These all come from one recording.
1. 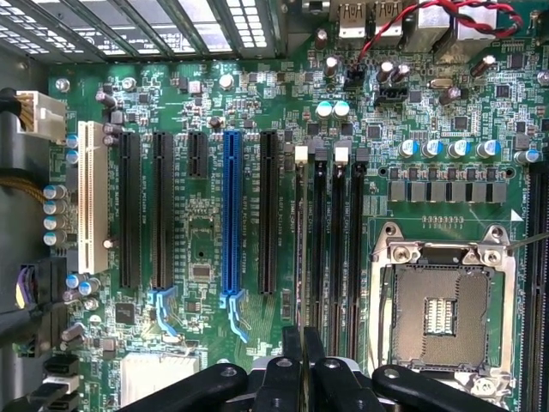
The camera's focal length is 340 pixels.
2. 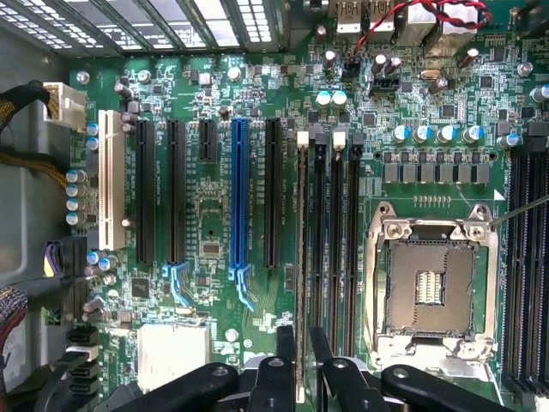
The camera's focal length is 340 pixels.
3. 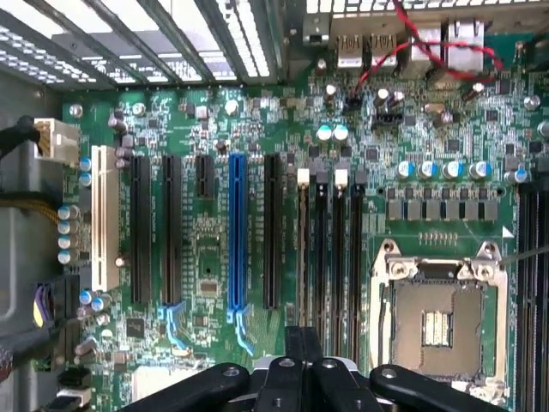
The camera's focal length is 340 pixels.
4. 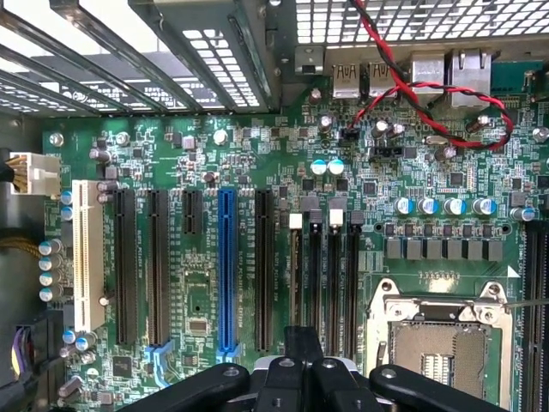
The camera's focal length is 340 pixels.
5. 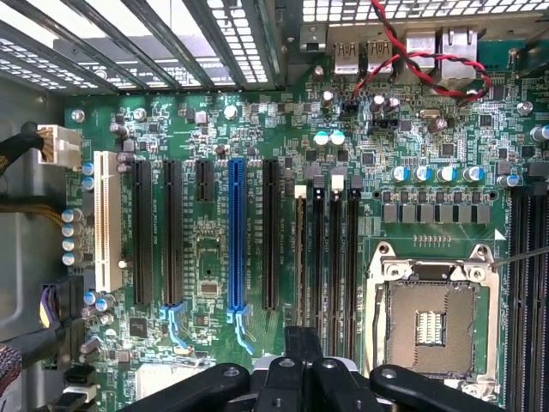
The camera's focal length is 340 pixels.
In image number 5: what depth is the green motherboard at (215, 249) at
Roughly 21.3 centimetres
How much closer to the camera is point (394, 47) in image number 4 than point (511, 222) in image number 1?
3.1 centimetres
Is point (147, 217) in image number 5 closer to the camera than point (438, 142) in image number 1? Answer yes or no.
No
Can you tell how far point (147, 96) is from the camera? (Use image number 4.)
Roughly 16.4 centimetres
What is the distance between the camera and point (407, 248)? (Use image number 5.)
Roughly 20.2 centimetres
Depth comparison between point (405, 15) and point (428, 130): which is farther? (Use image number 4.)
Point (428, 130)
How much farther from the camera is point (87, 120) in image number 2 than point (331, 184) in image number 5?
3.3 centimetres
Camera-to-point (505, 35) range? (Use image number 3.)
Roughly 17.7 centimetres
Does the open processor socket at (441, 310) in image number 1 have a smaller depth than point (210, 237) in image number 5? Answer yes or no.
Yes
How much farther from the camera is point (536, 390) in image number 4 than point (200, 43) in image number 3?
2.4 centimetres
